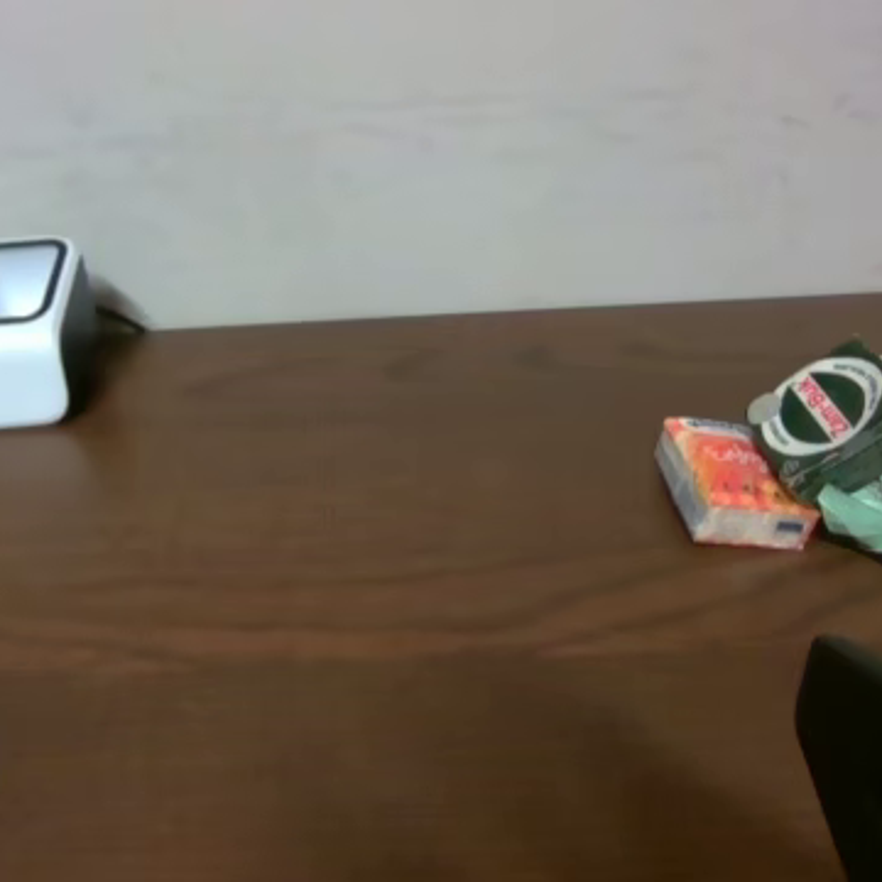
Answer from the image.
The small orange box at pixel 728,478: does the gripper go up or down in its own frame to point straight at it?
Down.
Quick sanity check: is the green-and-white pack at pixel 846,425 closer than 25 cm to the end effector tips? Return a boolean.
False
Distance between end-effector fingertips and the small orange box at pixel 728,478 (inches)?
About 12.4 in.
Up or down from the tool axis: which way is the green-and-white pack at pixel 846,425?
Down.
